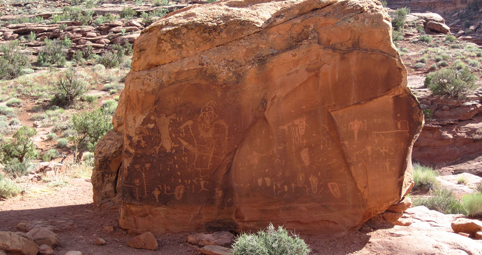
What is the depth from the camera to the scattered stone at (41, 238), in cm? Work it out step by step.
Edges: (32, 229), (56, 245)
Physical span parallel to the image plane ≈ 32.8 cm
Span in pixels = √((56 − 32)² + (245 − 229)²) = 29 px
Focal length ≈ 380 px
Distance = focal length × physical span ÷ span in pixels = 380 × 32.8 ÷ 29 = 429.8 cm
